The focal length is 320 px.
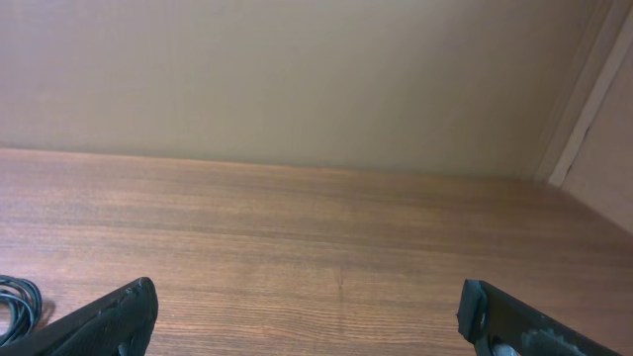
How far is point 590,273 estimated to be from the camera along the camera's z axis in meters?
0.40

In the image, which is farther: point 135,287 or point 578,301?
point 578,301

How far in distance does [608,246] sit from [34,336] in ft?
2.05

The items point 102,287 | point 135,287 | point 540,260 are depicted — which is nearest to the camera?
point 135,287

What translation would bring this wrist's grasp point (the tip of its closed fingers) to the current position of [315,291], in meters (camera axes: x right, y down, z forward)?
(0.002, 0.087, 0.247)

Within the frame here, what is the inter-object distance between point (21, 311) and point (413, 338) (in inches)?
13.83

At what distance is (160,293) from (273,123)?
0.37 m

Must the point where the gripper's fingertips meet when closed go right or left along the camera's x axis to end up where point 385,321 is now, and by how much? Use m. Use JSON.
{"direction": "right", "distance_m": 0.071}

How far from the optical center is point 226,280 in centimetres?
34.5

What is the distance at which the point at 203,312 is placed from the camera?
30.6 centimetres

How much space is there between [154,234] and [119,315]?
36.7 centimetres

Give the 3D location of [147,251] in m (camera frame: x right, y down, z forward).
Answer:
(-0.195, 0.088, 0.376)

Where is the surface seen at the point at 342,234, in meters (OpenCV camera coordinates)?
(0.040, 0.078, 0.436)

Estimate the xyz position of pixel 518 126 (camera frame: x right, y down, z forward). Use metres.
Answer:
(0.398, -0.099, 0.615)

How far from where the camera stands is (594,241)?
467 millimetres

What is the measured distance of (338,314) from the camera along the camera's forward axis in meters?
0.32

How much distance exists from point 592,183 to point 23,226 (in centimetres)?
88.4

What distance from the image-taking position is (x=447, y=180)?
0.62 meters

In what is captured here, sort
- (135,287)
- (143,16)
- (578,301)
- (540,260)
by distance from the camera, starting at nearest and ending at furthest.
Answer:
(135,287)
(578,301)
(540,260)
(143,16)

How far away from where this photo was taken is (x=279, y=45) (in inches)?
21.61

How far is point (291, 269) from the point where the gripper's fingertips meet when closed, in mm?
284

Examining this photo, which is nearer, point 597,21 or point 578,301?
point 578,301

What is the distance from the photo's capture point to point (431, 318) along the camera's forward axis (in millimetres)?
319

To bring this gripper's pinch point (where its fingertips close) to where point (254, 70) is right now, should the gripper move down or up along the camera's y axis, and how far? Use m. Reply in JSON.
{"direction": "up", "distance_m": 0.223}

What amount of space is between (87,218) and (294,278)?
0.974 ft

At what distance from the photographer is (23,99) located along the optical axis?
1.888 ft
